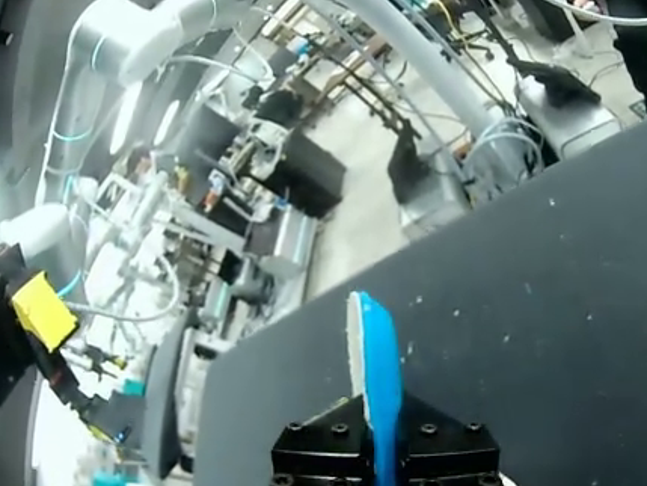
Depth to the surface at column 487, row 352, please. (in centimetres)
About 16.7 cm
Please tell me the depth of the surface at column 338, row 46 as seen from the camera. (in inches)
About 140.9 in
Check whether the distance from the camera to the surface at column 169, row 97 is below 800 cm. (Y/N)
Y
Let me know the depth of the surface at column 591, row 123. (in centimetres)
About 58.8 cm
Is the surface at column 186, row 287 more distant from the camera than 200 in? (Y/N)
N
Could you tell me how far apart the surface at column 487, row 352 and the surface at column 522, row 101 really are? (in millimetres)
About 1056 mm
